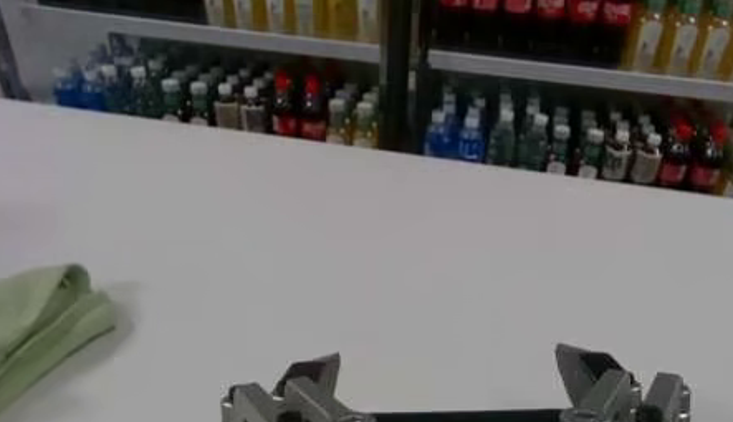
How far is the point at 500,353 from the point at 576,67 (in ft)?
3.213

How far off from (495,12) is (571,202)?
2.632 feet

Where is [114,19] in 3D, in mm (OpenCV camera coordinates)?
(-579, -445, 1392)

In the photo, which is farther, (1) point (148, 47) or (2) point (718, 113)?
(1) point (148, 47)

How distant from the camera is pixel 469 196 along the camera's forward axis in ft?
1.773

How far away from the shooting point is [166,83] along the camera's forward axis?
1460mm

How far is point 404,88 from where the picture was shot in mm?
1221

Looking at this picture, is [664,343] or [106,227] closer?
[664,343]

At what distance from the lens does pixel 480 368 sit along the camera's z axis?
0.349 m

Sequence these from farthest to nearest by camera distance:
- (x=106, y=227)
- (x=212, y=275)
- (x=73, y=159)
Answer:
1. (x=73, y=159)
2. (x=106, y=227)
3. (x=212, y=275)

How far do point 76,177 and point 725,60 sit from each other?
1.218 meters

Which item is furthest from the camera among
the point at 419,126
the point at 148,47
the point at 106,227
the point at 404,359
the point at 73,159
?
the point at 148,47

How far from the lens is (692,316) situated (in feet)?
1.273

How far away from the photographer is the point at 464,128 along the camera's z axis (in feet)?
4.314

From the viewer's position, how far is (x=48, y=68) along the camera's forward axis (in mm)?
1576

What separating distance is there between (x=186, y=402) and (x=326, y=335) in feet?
0.313

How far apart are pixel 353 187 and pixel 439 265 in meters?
0.145

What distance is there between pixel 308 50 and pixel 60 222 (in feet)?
2.993

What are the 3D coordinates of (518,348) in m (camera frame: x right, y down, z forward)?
(0.105, 0.094, 0.363)

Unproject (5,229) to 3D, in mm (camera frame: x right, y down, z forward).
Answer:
(-289, 16, 483)

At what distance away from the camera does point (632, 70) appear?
1.165 meters

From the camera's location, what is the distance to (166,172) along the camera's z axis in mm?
569
